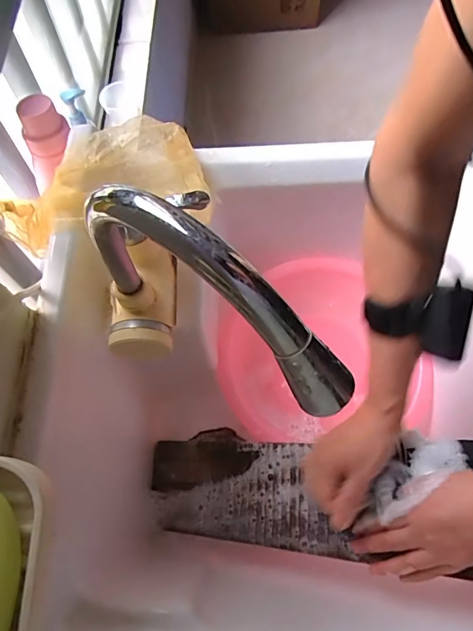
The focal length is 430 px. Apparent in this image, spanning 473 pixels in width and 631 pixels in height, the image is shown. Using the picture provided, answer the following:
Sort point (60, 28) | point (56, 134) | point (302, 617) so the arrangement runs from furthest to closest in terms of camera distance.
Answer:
point (60, 28) → point (56, 134) → point (302, 617)

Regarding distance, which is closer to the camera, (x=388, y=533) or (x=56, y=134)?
(x=388, y=533)

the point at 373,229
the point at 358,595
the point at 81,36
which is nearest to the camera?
the point at 373,229

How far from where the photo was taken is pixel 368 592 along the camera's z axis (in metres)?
0.492

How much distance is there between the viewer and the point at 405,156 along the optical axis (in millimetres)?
328

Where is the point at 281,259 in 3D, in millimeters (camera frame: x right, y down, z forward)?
(68, -86, 679)

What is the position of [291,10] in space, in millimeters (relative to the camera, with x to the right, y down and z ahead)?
(206, -1172, 1720)

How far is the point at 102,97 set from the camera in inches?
33.93

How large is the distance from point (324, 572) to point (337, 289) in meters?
0.407

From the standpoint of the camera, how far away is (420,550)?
0.419 meters

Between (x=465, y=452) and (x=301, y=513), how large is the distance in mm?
199

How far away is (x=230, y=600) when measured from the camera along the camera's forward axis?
1.500 feet

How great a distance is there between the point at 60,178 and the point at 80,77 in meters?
0.532

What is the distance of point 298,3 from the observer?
1719 millimetres

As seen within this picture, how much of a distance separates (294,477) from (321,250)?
336 millimetres

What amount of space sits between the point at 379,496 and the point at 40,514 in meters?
0.341

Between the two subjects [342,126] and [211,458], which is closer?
[211,458]

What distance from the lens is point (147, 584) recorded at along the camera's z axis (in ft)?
1.534

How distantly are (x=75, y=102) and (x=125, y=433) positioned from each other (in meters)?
0.525

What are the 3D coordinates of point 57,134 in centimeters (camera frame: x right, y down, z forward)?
(-22.5, -22.6, 53.6)

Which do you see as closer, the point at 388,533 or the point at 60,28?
the point at 388,533

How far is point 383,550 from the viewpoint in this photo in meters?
0.447

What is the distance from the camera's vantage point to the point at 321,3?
1765 millimetres
